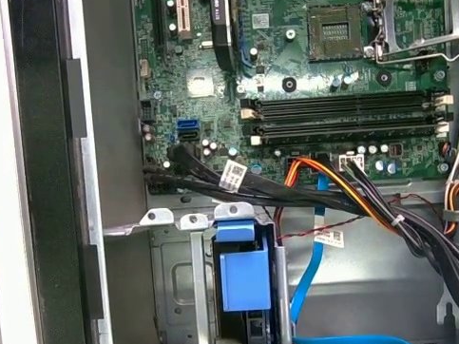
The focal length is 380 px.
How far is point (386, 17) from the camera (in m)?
0.289
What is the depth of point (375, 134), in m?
0.289
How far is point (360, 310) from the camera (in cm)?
32.7
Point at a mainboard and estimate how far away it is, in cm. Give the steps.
Location: (289, 86)
Edge pixels: (140, 87), (447, 87)
Span in the image = 447 - 140 = 307 px
True span ≈ 24.3 cm
Depth = focal length * true span / span in the image = 380 * 24.3 / 307 = 30.1 cm
